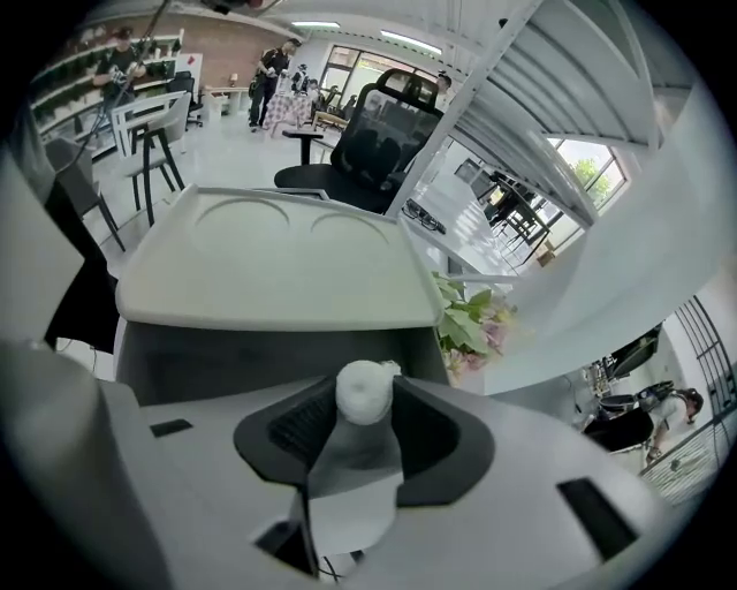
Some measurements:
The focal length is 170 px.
Where in the image can you see any box? If something is missing from the image, reply "not visible".
Answer:
276,353
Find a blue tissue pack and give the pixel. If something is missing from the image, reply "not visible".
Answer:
not visible
Let me know the depth of the spot at pixel 382,386. In centimetres, please. Round it.
Answer:
10
Determine whether the spot at pixel 326,179 is positioned at a distance of less than 200 cm from the camera. Return a boolean.
Answer:
true
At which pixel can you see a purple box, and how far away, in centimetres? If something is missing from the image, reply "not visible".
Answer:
not visible
